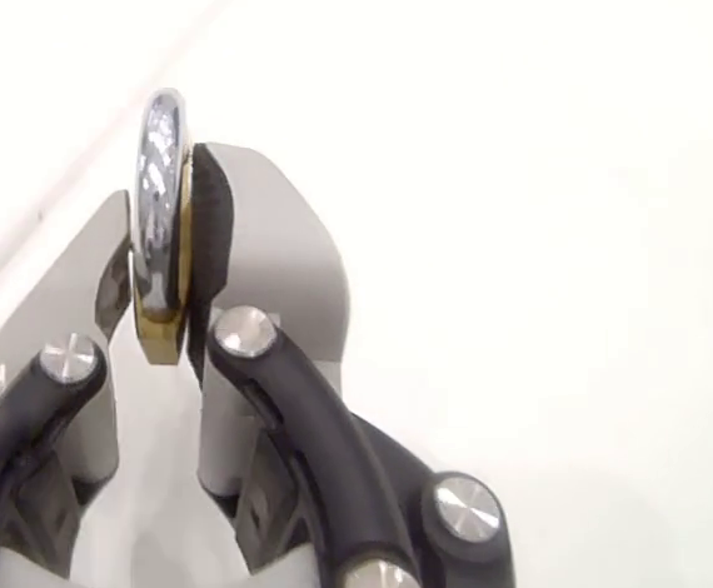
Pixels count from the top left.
Does the spot at pixel <116, 164> sit beyond the 30 cm mark from the camera? True or false?
False.
Estimate how far the spot at pixel <704, 139> lies from the spot at pixel <691, 462> in the physical scene.
The direct distance between the spot at pixel <691, 462> and the spot at pixel <704, 139> works out to 10.0 cm.
Depth ordering question: the spot at pixel <704, 139> in front of the spot at pixel <363, 249> relative to the camera? True or false?
False.
